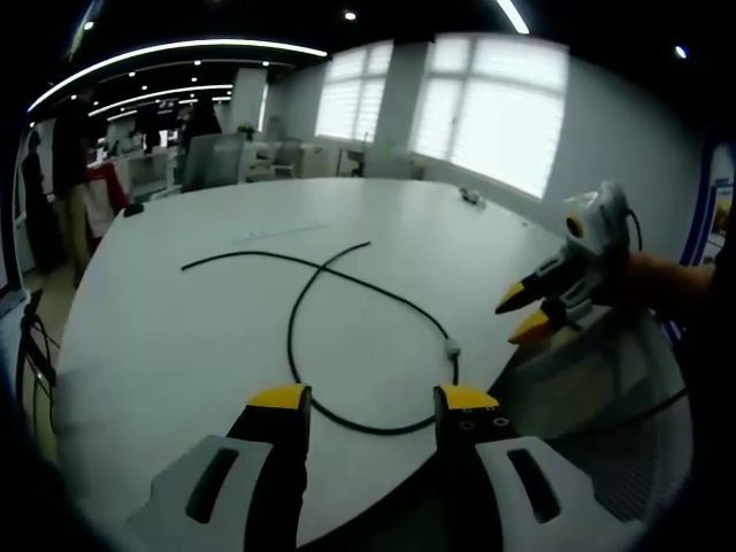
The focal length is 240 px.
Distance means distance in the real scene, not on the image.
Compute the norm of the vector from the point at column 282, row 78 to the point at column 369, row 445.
That's roughly 19.8 feet.
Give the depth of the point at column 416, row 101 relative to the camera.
About 7.3 feet.
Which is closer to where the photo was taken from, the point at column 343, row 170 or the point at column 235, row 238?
Should be the point at column 235, row 238.
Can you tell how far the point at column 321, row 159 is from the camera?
Maybe 9.6 feet.
